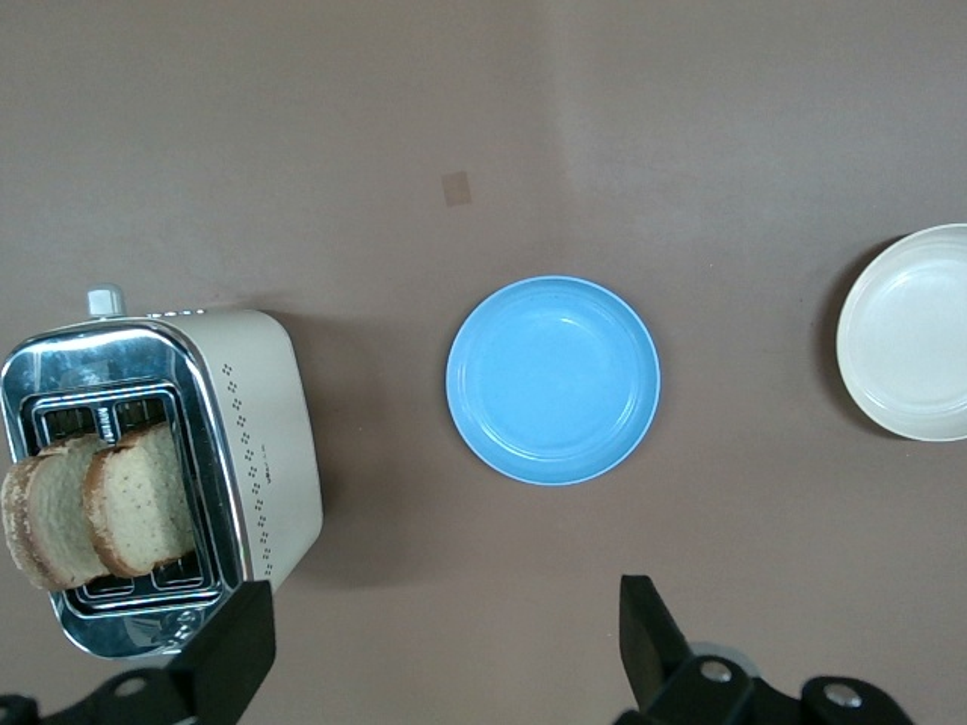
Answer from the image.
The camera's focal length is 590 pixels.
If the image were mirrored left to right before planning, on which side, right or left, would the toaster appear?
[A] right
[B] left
[A] right
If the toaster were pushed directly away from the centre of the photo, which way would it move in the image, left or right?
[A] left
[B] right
[A] left
